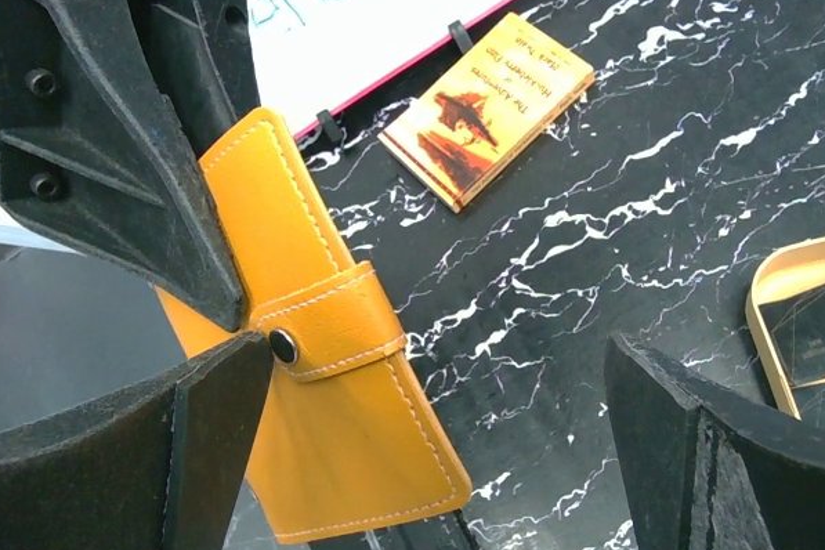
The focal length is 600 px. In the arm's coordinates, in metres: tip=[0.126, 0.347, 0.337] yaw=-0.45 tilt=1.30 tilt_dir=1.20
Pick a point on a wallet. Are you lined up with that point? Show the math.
Wallet: at (354, 469)
Going straight down, the gripper lands at: (432, 346)
Gap right in the image ≈ -0.022 m
Gap up in the image ≈ -0.027 m
Image right, in the arm's axes = (cos(yaw), sin(yaw)) = (cos(-0.45), sin(-0.45)) = (0.900, -0.435)
Image up, in the arm's axes = (-sin(yaw), cos(yaw)) = (0.435, 0.900)
Move = gap right · image right + gap up · image up = -0.022 · (0.900, -0.435) + (-0.027) · (0.435, 0.900) = (-0.032, -0.015) m
Goal = tip + move = (0.126, 0.347) + (-0.032, -0.015) = (0.094, 0.332) m
Length of the move = √((-0.032)² + (-0.015)²) = 0.035 m
Lined up (within 0.02 m)? 0.035 ≥ 0.02, so no
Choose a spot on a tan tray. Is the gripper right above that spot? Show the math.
Tan tray: at (814, 261)
Going straight down, the gripper lands at: (432, 346)
Gap right in the image ≈ 0.176 m
Gap up in the image ≈ 0.126 m
Image right, in the arm's axes = (cos(yaw), sin(yaw)) = (cos(-0.45), sin(-0.45)) = (0.900, -0.435)
Image up, in the arm's axes = (-sin(yaw), cos(yaw)) = (0.435, 0.900)
Move = gap right · image right + gap up · image up = 0.176 · (0.900, -0.435) + 0.126 · (0.435, 0.900) = (0.213, 0.037) m
Goal = tip + move = (0.126, 0.347) + (0.213, 0.037) = (0.339, 0.384) m
Length of the move = √(0.213² + 0.037²) = 0.216 m
Lined up (within 0.02 m)? 0.216 ≥ 0.02, so no
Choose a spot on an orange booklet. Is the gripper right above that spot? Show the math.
Orange booklet: at (517, 79)
Going straight down, the gripper lands at: (432, 346)
Gap right in the image ≈ -0.021 m, after correcting for the viewing angle (in raw pixels, the point is right of the landing spot)
Gap up in the image ≈ 0.333 m
Image right, in the arm's axes = (cos(yaw), sin(yaw)) = (cos(-0.45), sin(-0.45)) = (0.900, -0.435)
Image up, in the arm's axes = (-sin(yaw), cos(yaw)) = (0.435, 0.900)
Move = gap right · image right + gap up · image up = -0.021 · (0.900, -0.435) + 0.333 · (0.435, 0.900) = (0.126, 0.309) m
Goal = tip + move = (0.126, 0.347) + (0.126, 0.309) = (0.252, 0.656) m
Length of the move = √(0.126² + 0.309²) = 0.334 m
Lined up (within 0.02 m)? 0.334 ≥ 0.02, so no
